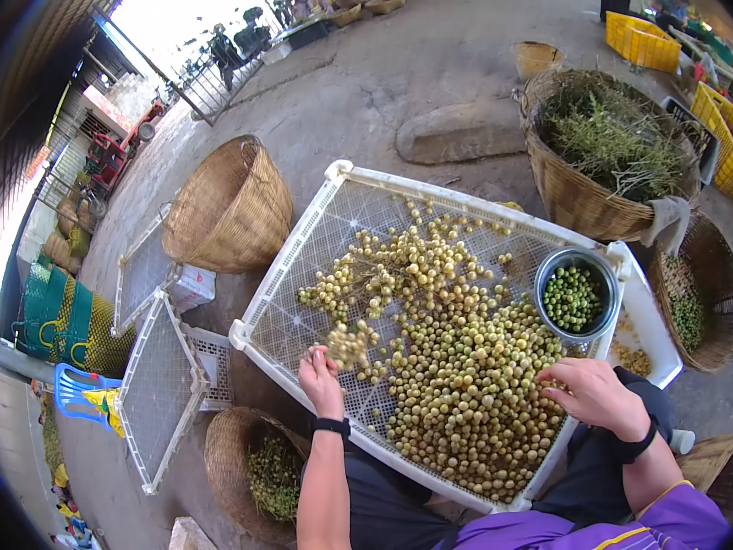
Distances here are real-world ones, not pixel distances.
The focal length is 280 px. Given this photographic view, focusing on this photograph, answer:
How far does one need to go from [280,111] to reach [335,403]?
2.156m

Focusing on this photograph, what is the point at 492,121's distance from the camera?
1000mm

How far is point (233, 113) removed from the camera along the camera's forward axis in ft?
7.524

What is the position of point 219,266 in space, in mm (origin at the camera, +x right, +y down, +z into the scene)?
(-572, -33, 994)

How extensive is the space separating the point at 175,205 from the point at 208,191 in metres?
0.194

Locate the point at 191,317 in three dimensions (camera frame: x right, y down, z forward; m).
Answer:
(-1.025, 0.245, 1.406)

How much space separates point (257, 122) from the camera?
1.943 metres

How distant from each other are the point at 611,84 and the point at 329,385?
1155mm

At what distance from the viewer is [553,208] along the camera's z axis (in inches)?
25.66

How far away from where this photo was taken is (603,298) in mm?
418

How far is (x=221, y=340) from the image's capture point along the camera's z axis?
1.149 metres

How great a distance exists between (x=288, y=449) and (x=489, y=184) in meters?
1.193

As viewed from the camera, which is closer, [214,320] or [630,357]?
[630,357]

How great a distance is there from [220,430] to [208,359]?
0.319m

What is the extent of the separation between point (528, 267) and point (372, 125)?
1152 mm

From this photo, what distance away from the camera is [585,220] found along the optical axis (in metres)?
0.555

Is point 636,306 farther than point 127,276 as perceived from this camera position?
No

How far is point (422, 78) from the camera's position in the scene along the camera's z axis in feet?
4.402

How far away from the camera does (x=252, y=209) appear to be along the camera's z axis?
0.901 meters

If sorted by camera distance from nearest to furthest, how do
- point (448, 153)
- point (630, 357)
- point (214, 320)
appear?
point (630, 357) → point (448, 153) → point (214, 320)

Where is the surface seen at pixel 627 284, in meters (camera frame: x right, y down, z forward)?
(0.794, 0.032, 0.584)

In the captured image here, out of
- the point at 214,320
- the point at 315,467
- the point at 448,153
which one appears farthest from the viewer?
the point at 214,320

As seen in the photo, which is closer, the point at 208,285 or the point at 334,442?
the point at 334,442
